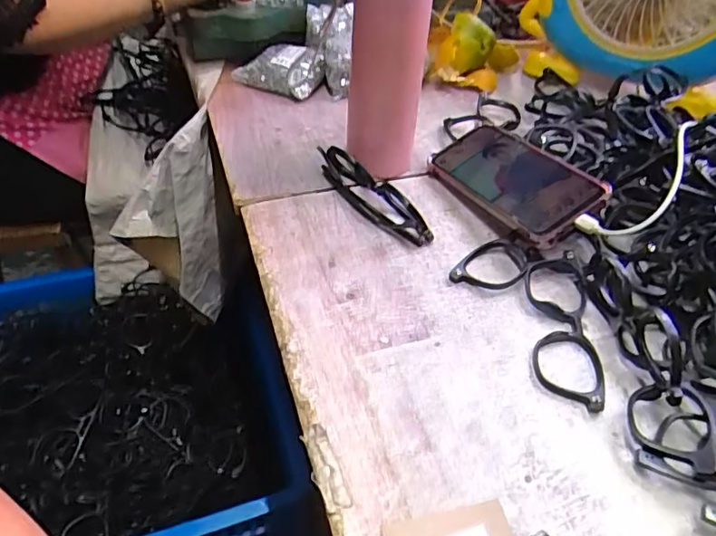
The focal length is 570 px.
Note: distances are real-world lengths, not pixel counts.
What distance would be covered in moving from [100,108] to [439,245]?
590 millimetres

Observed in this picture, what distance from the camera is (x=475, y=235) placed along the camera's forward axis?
1.632 ft

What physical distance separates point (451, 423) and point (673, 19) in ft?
2.014

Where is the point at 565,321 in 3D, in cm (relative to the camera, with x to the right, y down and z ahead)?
(15.8, 4.1, 43.3)

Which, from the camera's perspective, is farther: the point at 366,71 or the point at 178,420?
the point at 178,420

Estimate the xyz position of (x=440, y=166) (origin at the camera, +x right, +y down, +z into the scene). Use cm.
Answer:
(8.1, -9.9, 55.3)

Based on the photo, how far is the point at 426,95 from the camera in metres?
0.696

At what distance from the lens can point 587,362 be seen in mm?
412

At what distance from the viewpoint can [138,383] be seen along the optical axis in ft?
2.613

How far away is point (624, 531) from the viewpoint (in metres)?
0.328

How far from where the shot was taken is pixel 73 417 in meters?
0.734

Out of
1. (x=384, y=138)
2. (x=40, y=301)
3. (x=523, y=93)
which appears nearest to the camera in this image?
(x=384, y=138)

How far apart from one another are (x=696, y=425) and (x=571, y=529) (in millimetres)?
113

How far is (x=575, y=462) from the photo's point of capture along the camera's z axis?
0.357 meters

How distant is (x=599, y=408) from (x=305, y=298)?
0.222 meters

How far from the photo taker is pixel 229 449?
0.818 metres

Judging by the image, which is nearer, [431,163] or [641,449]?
[641,449]

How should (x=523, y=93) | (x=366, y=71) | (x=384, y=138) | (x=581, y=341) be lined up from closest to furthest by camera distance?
(x=581, y=341) < (x=366, y=71) < (x=384, y=138) < (x=523, y=93)

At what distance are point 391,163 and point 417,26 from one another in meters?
0.147

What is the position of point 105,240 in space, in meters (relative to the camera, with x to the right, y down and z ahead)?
(-0.382, -0.042, 0.863)

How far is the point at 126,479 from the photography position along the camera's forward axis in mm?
732

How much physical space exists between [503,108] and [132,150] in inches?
21.46
